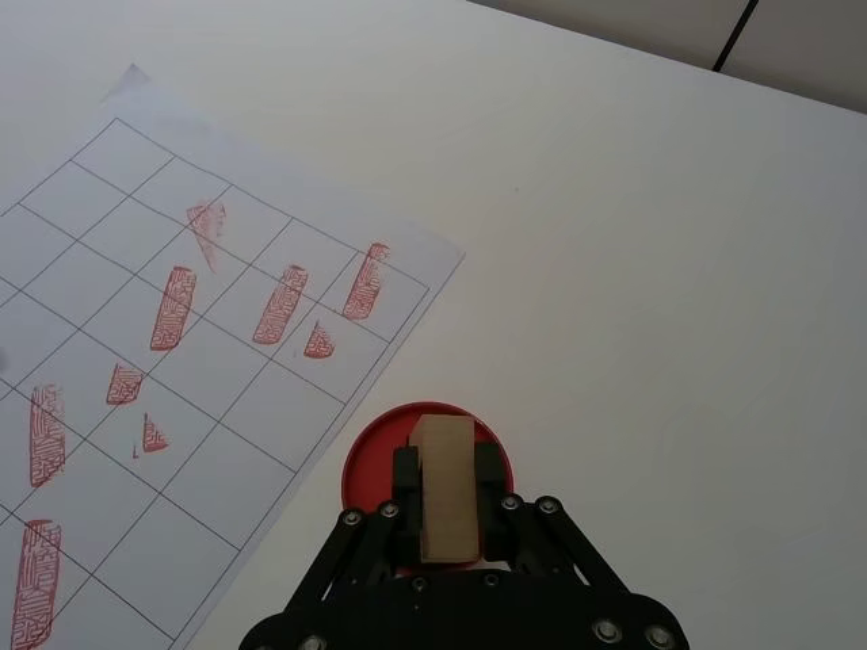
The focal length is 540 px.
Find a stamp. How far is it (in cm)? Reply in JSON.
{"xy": [176, 304], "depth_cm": 23.3}
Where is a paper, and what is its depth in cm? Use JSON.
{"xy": [206, 304], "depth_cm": 23.3}
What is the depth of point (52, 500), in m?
0.197
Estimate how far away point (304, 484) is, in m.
0.203
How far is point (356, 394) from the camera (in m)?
0.218
